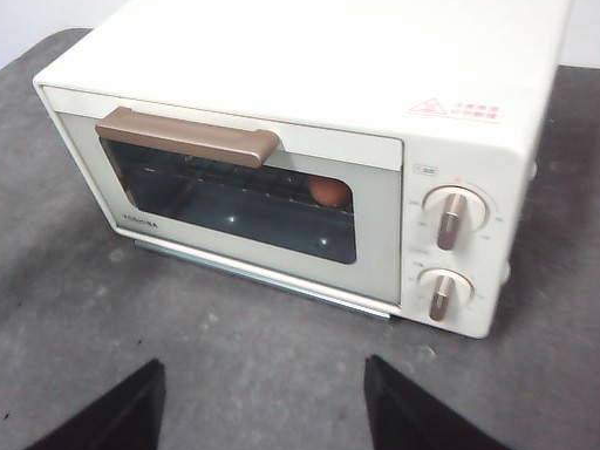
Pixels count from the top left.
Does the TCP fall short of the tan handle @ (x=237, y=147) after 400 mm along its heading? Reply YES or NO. NO
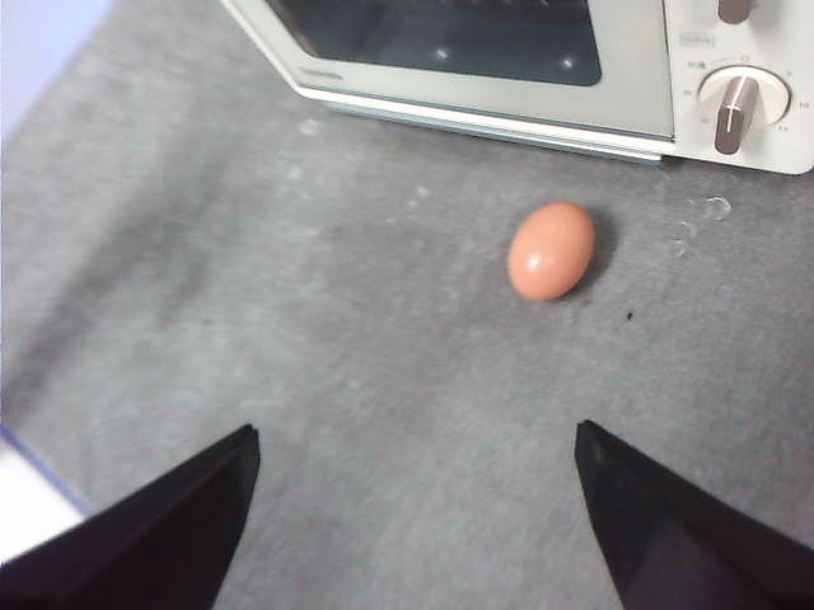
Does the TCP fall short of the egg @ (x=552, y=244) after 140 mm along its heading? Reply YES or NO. YES
